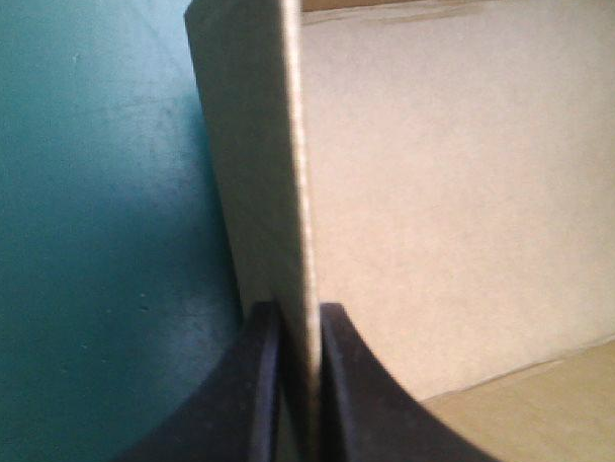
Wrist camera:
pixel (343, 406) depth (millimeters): 76
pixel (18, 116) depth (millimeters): 215
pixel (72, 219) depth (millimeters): 220
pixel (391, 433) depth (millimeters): 69
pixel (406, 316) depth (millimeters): 213
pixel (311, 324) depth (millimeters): 97
